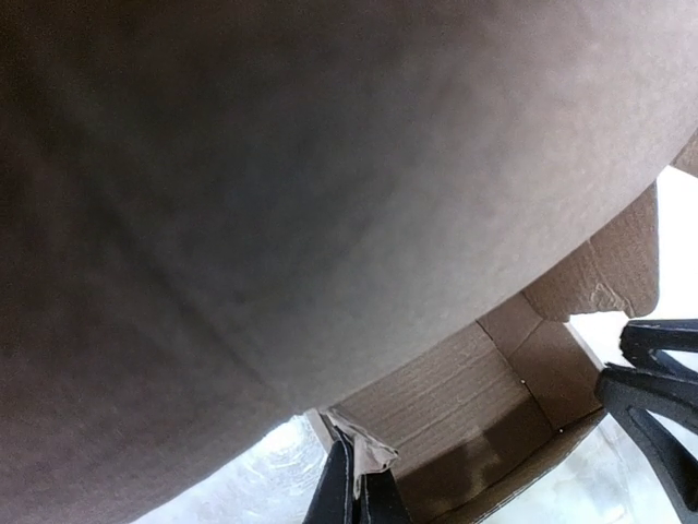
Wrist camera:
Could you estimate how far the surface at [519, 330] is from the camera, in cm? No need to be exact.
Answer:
19
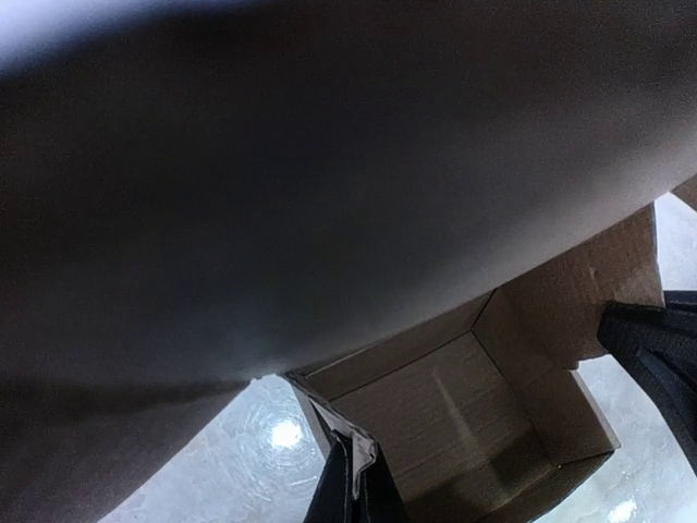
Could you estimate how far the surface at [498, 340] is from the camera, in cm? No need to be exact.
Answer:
19
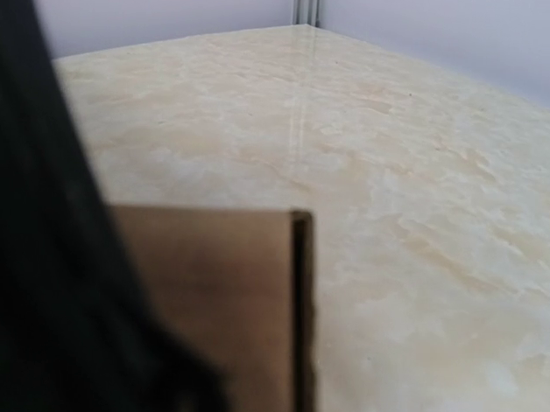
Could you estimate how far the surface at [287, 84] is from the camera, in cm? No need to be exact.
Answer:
43
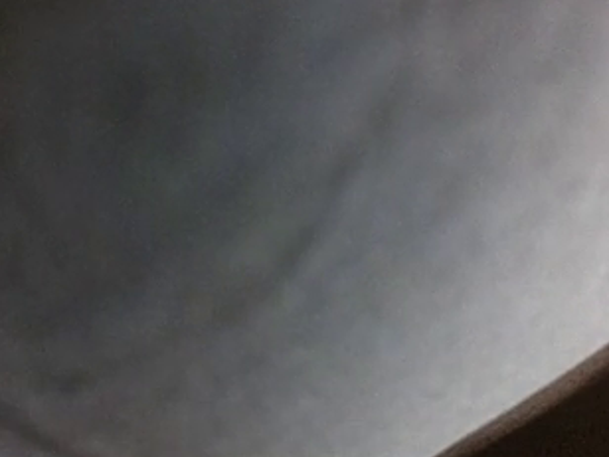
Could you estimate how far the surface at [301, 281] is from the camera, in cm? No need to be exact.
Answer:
6
